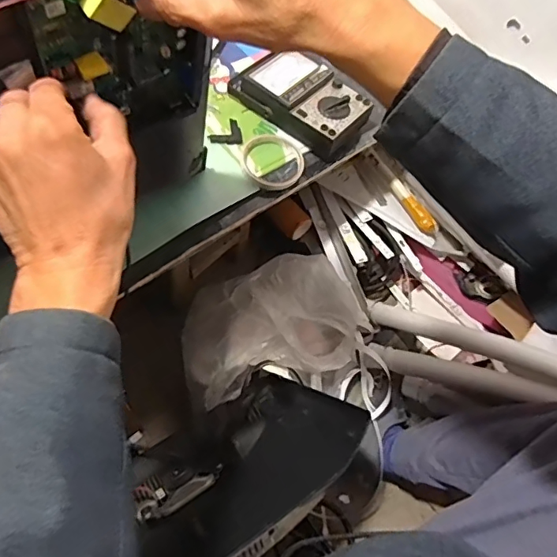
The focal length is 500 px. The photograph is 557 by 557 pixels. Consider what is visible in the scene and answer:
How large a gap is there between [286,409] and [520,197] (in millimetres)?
484

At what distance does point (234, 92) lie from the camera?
2.304 feet

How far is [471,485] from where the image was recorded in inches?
26.16

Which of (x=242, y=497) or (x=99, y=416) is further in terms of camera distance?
(x=242, y=497)

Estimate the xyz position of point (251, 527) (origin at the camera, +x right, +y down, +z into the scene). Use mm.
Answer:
(-32, 267, 582)

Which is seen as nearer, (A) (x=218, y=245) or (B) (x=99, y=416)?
(B) (x=99, y=416)

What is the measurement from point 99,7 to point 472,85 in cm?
22.2

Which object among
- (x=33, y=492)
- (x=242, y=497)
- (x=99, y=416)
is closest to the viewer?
(x=33, y=492)

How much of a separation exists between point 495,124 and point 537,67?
54.7 cm

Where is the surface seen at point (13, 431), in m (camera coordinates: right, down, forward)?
(-0.131, 0.075, 0.249)

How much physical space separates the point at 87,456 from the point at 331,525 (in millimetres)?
560

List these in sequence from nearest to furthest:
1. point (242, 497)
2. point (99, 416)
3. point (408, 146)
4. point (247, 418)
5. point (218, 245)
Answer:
point (99, 416)
point (408, 146)
point (242, 497)
point (247, 418)
point (218, 245)

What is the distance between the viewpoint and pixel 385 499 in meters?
0.78

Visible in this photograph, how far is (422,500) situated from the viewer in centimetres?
79.6

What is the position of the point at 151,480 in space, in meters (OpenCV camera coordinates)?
(-0.166, 0.256, 0.672)

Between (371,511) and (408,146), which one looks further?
(371,511)

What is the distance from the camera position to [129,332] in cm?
76.9

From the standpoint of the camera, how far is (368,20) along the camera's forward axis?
0.27 metres

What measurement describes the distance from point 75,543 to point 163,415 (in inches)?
21.94

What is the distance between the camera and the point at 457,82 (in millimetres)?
275

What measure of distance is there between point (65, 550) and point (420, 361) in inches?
22.35

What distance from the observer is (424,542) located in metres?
0.49

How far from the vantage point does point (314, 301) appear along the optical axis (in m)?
0.68
